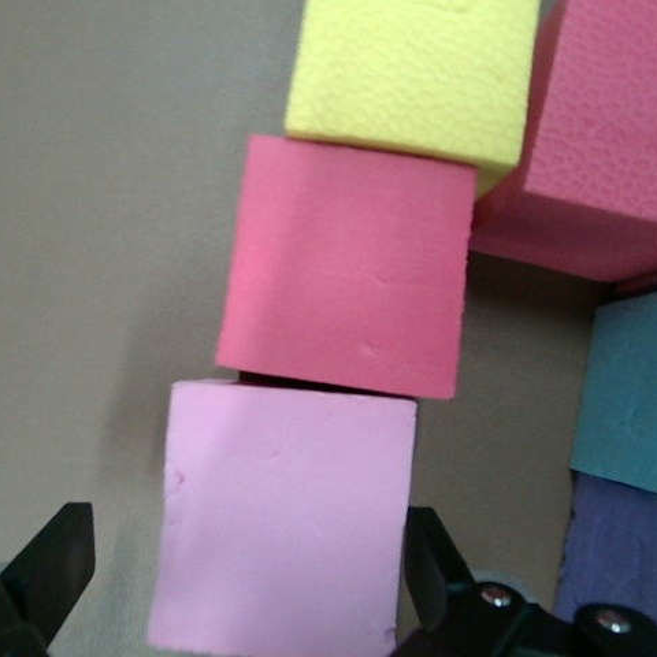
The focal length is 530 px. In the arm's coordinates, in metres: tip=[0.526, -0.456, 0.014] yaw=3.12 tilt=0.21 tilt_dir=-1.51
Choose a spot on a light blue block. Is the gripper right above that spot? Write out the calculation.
Light blue block: pixel (646, 434)
Where the gripper would land: (251, 534)
Gap right in the image ≈ 0.115 m
Gap up in the image ≈ 0.030 m
Image right, in the arm's axes = (cos(yaw), sin(yaw)) = (cos(3.12), sin(3.12)) = (-1.000, 0.022)
Image up, in the arm's axes = (-sin(yaw), cos(yaw)) = (-0.022, -1.000)
Move = gap right × image right + gap up × image up = 0.115 × (-1.000, 0.022) + 0.030 × (-0.022, -1.000) = (-0.116, -0.027) m
Target = tip + move = (0.526, -0.456) + (-0.116, -0.027) = (0.410, -0.483) m
Distance to move = √((-0.116)² + (-0.027)²) = 0.119 m
Lined up (within 0.02 m)? 0.119 ≥ 0.02, so no
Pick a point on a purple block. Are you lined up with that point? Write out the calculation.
Purple block: pixel (641, 546)
Where the gripper would land: (251, 534)
Gap right in the image ≈ 0.109 m
Gap up in the image ≈ -0.001 m
Image right, in the arm's axes = (cos(yaw), sin(yaw)) = (cos(3.12), sin(3.12)) = (-1.000, 0.022)
Image up, in the arm's axes = (-sin(yaw), cos(yaw)) = (-0.022, -1.000)
Move = gap right × image right + gap up × image up = 0.109 × (-1.000, 0.022) + (-0.001) × (-0.022, -1.000) = (-0.109, 0.003) m
Target = tip + move = (0.526, -0.456) + (-0.109, 0.003) = (0.417, -0.453) m
Distance to move = √((-0.109)² + 0.003²) = 0.109 m
Lined up (within 0.02 m)? 0.109 ≥ 0.02, so no
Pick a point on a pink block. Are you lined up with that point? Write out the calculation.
Pink block: pixel (349, 274)
Where the gripper would land: (251, 534)
Gap right in the image ≈ 0.028 m
Gap up in the image ≈ 0.072 m
Image right, in the arm's axes = (cos(yaw), sin(yaw)) = (cos(3.12), sin(3.12)) = (-1.000, 0.022)
Image up, in the arm's axes = (-sin(yaw), cos(yaw)) = (-0.022, -1.000)
Move = gap right × image right + gap up × image up = 0.028 × (-1.000, 0.022) + 0.072 × (-0.022, -1.000) = (-0.030, -0.071) m
Target = tip + move = (0.526, -0.456) + (-0.030, -0.071) = (0.496, -0.527) m
Distance to move = √((-0.030)² + (-0.071)²) = 0.077 m
Lined up (within 0.02 m)? 0.077 ≥ 0.02, so no
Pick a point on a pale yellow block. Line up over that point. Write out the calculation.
Pale yellow block: pixel (409, 75)
Where the gripper would land: (251, 534)
Gap right in the image ≈ 0.043 m
Gap up in the image ≈ 0.120 m
Image right, in the arm's axes = (cos(yaw), sin(yaw)) = (cos(3.12), sin(3.12)) = (-1.000, 0.022)
Image up, in the arm's axes = (-sin(yaw), cos(yaw)) = (-0.022, -1.000)
Move = gap right × image right + gap up × image up = 0.043 × (-1.000, 0.022) + 0.120 × (-0.022, -1.000) = (-0.046, -0.119) m
Target = tip + move = (0.526, -0.456) + (-0.046, -0.119) = (0.480, -0.575) m
Distance to move = √((-0.046)² + (-0.119)²) = 0.128 m
Lined up already (within 0.02 m)? 0.128 ≥ 0.02, so no
